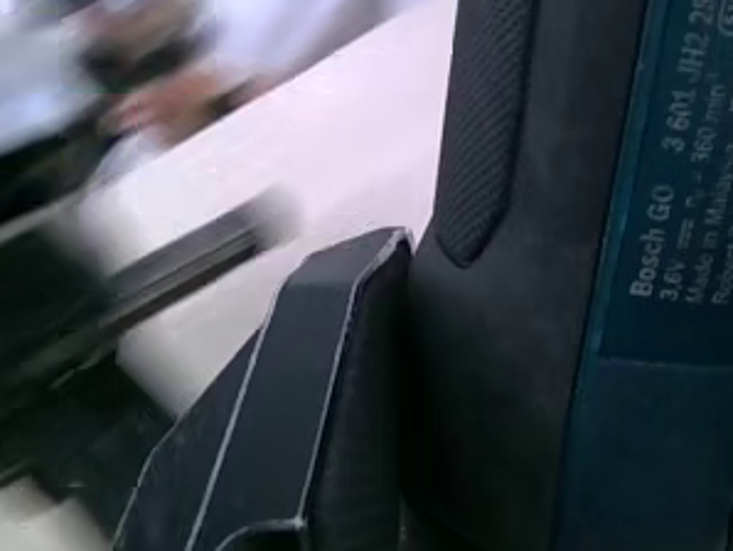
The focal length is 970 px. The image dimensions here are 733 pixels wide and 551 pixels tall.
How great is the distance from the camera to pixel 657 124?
2.55 inches

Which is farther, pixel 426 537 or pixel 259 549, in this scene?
pixel 426 537

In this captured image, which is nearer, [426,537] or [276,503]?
[276,503]

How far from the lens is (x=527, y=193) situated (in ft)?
0.23

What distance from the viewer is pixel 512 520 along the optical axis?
81 millimetres

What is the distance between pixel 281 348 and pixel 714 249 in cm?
3.2

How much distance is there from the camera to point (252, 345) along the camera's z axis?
7.3 cm

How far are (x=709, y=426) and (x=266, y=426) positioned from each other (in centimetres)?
3.5

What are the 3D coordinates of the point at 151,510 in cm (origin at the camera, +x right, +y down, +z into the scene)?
(-1.3, 1.5, 6.5)

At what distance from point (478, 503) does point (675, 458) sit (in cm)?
1.7

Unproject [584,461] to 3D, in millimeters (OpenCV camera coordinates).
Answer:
(17, 15, 77)

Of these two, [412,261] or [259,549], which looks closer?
[259,549]

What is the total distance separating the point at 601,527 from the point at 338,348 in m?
0.03

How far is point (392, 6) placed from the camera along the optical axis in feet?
2.93

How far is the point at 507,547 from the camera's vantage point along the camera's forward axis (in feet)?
0.27

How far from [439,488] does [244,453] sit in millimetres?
25

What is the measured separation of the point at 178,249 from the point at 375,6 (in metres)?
0.70

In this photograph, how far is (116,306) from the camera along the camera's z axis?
22.3 centimetres

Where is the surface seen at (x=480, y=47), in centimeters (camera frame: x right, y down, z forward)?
(0.9, -1.7, 7.2)

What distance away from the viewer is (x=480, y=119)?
2.87 inches

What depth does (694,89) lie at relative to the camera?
0.06 m
